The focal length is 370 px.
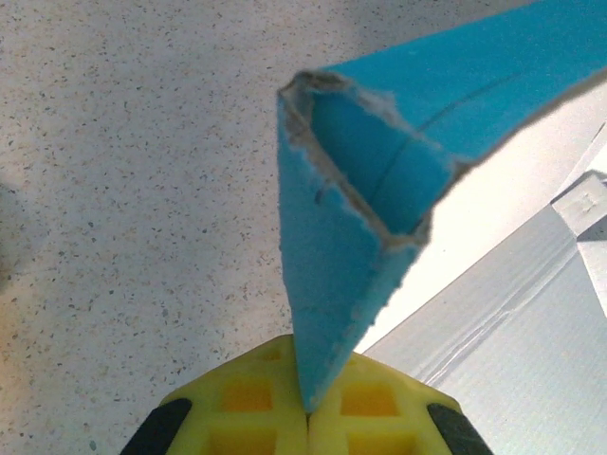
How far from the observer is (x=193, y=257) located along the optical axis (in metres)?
0.263

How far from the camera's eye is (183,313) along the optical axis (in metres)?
0.250

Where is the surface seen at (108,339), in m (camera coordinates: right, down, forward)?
(-0.127, 0.074, 0.239)

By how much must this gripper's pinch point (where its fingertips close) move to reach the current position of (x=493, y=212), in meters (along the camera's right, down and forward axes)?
(0.091, -0.041, 0.086)

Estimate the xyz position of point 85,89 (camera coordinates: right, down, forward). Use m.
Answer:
(-0.176, -0.111, 0.295)

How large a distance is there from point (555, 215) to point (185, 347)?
0.806 ft

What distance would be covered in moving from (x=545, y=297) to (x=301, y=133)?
205 mm

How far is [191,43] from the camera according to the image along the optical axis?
0.322m

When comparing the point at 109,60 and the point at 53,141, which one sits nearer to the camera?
the point at 53,141

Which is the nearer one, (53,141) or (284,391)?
(284,391)

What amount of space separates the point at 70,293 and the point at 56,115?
142 millimetres

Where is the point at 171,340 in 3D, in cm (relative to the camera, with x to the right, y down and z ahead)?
(-8.8, 7.6, 24.4)

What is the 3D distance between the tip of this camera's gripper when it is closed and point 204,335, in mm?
173

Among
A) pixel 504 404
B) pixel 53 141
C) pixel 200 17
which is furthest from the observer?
pixel 200 17

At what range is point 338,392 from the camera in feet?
0.218

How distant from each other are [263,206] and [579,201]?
20.4cm

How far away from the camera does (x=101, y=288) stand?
0.816ft

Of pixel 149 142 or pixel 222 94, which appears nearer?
pixel 149 142

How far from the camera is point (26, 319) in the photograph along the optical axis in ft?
0.777

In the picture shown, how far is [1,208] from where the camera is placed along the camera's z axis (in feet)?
0.844

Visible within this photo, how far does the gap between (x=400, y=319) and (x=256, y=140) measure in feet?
0.621

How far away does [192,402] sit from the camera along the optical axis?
0.204 feet

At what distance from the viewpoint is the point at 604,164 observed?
21.0 cm

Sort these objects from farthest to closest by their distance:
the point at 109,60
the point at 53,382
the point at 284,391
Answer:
1. the point at 109,60
2. the point at 53,382
3. the point at 284,391

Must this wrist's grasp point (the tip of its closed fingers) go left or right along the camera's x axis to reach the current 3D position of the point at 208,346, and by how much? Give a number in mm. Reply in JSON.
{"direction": "left", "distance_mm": 65}

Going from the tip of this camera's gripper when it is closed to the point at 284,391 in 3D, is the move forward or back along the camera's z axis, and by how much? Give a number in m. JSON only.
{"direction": "back", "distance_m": 0.027}

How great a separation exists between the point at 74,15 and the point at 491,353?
404mm
